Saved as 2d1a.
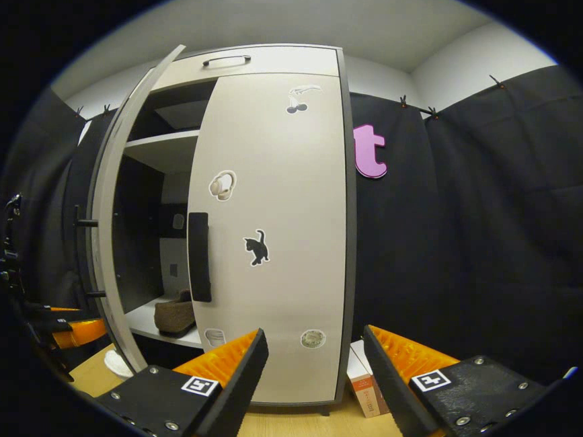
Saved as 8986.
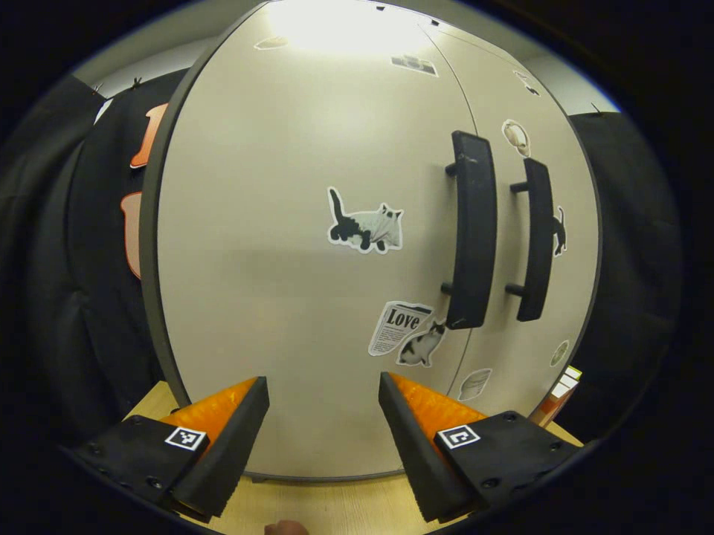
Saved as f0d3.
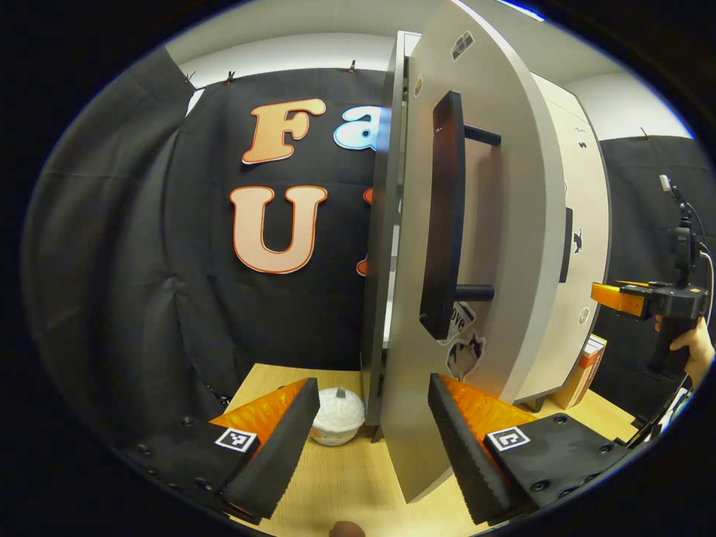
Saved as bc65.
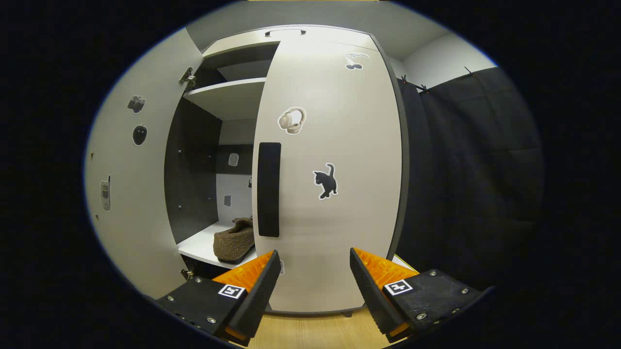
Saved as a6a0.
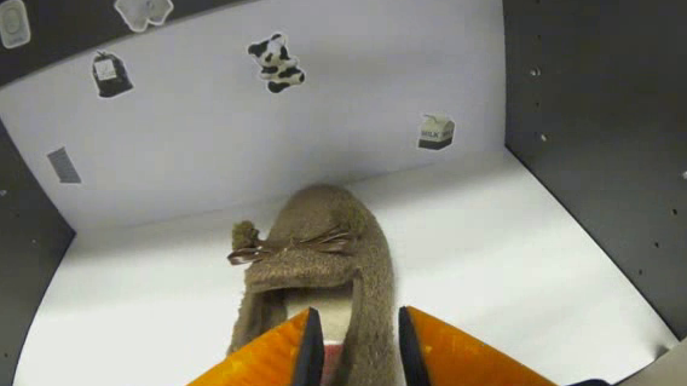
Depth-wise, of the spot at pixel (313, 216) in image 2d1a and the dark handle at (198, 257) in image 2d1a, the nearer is the dark handle at (198, 257) in image 2d1a.
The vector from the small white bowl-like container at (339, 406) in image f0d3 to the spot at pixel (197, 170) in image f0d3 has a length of 88.1cm.
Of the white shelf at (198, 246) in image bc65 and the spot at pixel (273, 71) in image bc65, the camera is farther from the white shelf at (198, 246) in image bc65.
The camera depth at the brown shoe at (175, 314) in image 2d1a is 31.6cm.
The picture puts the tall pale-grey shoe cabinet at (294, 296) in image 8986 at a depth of 14.8cm.
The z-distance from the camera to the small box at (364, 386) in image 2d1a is 28.3cm.
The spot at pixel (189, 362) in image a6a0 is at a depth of 24.7cm.
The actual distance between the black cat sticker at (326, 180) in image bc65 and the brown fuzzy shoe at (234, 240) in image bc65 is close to 21.8cm.
